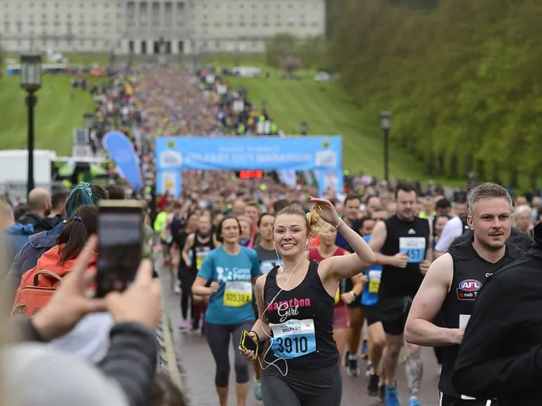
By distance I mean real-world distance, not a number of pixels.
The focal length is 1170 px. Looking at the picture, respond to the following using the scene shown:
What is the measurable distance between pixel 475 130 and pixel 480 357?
48.7 meters

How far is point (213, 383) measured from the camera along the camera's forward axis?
1182 centimetres

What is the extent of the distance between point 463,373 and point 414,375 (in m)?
6.58

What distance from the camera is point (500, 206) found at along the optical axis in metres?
6.12

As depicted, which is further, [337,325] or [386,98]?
[386,98]

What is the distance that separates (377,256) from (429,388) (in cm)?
168

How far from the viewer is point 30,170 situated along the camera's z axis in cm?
2028

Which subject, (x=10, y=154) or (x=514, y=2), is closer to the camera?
(x=10, y=154)

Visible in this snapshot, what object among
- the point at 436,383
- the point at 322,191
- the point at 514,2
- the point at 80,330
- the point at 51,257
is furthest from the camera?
the point at 514,2

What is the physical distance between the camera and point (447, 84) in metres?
57.9

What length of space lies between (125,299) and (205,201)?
27.2 metres

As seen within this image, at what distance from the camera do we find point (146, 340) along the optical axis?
2497mm

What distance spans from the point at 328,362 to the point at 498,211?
5.10 ft

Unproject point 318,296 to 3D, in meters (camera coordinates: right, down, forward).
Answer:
(0.29, 0.56, 7.03)

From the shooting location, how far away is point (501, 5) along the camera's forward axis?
55335mm

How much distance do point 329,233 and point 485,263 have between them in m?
4.19

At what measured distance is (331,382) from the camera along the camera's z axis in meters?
6.98

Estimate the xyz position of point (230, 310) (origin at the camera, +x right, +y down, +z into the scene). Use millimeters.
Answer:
(-356, 945, 10256)

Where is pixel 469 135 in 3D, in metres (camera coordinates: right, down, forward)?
(8.92, -3.03, 52.14)

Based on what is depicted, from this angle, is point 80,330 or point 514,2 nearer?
point 80,330

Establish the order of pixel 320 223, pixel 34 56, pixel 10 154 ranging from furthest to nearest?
pixel 10 154, pixel 34 56, pixel 320 223

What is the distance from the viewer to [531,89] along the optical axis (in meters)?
45.5

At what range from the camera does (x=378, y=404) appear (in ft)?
34.8
